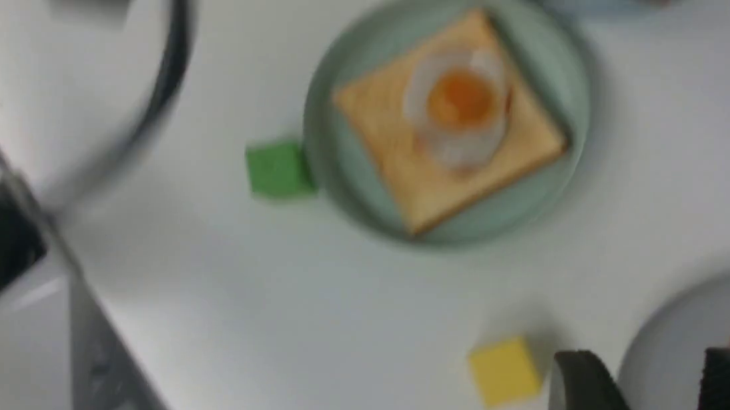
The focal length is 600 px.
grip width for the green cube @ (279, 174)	38 millimetres
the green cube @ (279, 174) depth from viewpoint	395 millimetres
